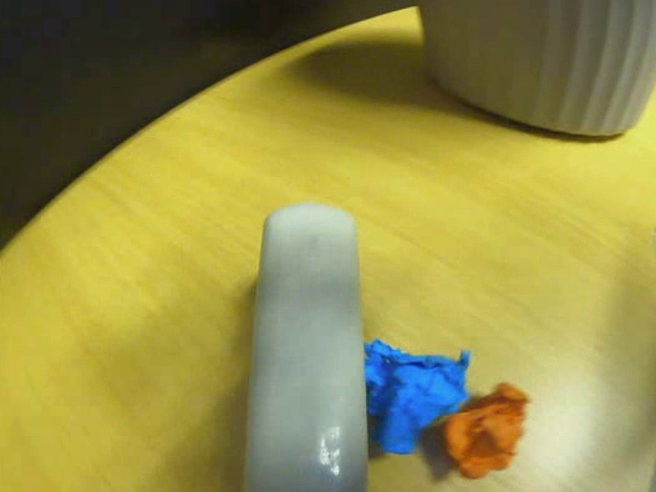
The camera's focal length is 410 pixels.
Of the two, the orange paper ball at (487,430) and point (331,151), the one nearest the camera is the orange paper ball at (487,430).
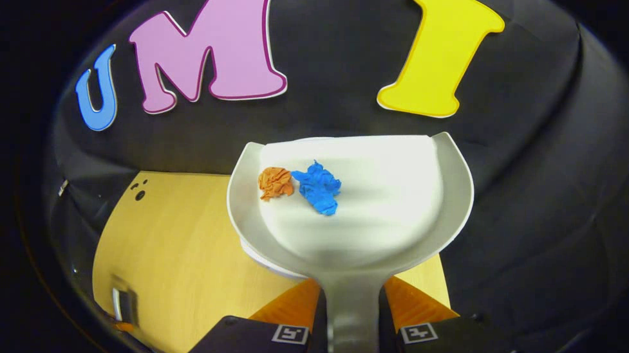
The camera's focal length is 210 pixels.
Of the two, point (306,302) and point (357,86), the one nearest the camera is point (306,302).
